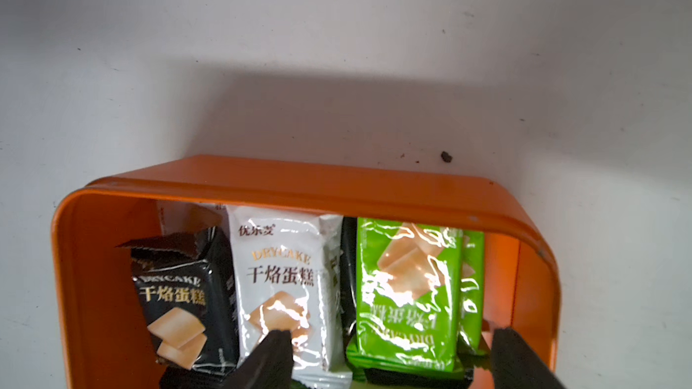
Prompt: Would pulling the black packet seen at 181,265 toward the white packet seen at 286,244 mean dragging it to the left in the image?
Response: No.

Prompt: To line up the gripper with the white packet seen at 286,244, which way, right or left, should the gripper be moved in the camera's view?
Response: Left.

